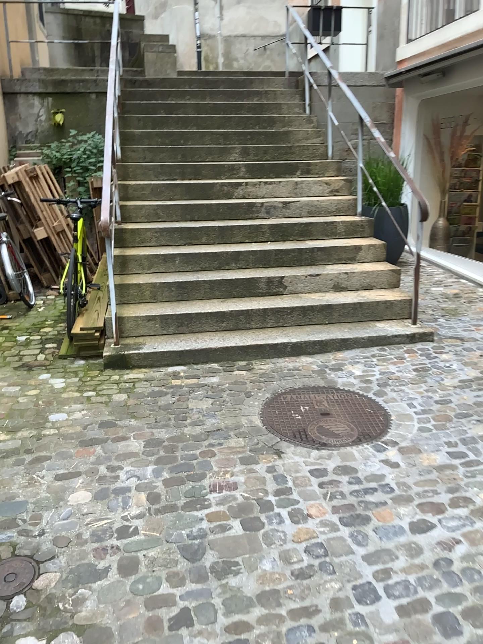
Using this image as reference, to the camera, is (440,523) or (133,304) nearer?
(440,523)

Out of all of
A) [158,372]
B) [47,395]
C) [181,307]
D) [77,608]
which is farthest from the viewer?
[181,307]

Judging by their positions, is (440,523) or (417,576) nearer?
(417,576)

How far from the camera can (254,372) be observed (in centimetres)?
356

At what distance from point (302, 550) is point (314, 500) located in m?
0.30

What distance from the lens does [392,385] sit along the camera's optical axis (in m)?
3.33

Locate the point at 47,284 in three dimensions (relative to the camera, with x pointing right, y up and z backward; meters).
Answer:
(-1.70, 0.27, -4.73)

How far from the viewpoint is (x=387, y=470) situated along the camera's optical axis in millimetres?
2477

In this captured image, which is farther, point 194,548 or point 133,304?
point 133,304

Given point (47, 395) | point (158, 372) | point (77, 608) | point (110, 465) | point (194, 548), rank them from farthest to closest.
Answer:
point (158, 372)
point (47, 395)
point (110, 465)
point (194, 548)
point (77, 608)

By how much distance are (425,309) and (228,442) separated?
8.30 feet

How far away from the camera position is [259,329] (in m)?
3.94

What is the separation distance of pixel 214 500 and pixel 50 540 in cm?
67

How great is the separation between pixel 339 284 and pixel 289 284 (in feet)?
1.39

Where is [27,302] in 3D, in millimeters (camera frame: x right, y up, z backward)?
(-1852, 114, -4660)

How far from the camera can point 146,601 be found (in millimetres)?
1814

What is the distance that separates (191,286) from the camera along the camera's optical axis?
429 cm

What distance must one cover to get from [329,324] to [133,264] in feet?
5.51

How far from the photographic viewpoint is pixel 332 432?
2830 millimetres

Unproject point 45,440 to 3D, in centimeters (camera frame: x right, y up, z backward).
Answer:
(-100, -65, -276)

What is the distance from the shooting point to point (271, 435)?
2.83 metres

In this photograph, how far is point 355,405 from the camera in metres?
3.11

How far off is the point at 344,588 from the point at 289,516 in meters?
0.40
